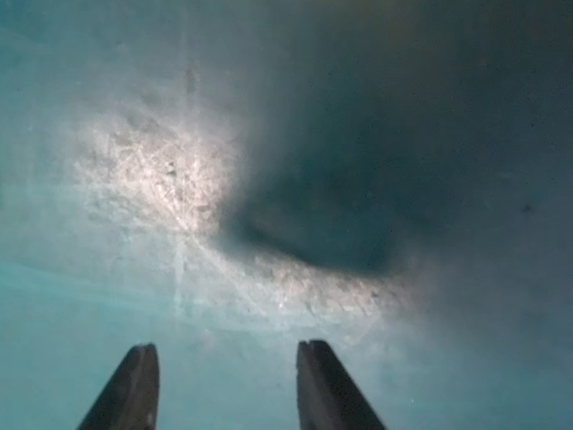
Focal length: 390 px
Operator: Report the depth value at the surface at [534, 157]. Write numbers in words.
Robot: one hundred nine millimetres
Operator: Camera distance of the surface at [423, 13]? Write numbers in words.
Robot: ninety-seven millimetres
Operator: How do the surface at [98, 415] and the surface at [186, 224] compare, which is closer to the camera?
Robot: the surface at [98, 415]
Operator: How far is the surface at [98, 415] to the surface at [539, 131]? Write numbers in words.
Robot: one hundred fourteen millimetres
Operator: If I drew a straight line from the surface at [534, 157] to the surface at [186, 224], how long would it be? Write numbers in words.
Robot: ninety-three millimetres
